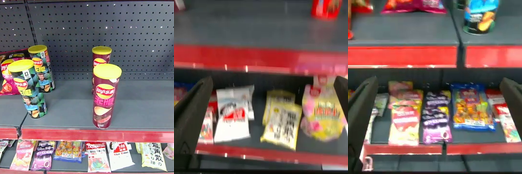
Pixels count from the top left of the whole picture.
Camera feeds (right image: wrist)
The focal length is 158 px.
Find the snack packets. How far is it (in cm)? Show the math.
Pixel: (437, 116)
Endpoints: (421, 117), (449, 116)
Size in the image = √((449 - 421)² + (117 - 116)²) = 28 px
Actual size ≈ 11.4 cm
Depth = focal length × actual size / size in the image = 158 × 11.4 / 28 = 64.3 cm
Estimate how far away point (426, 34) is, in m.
0.32
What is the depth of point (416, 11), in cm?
42.2
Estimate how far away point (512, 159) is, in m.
0.95
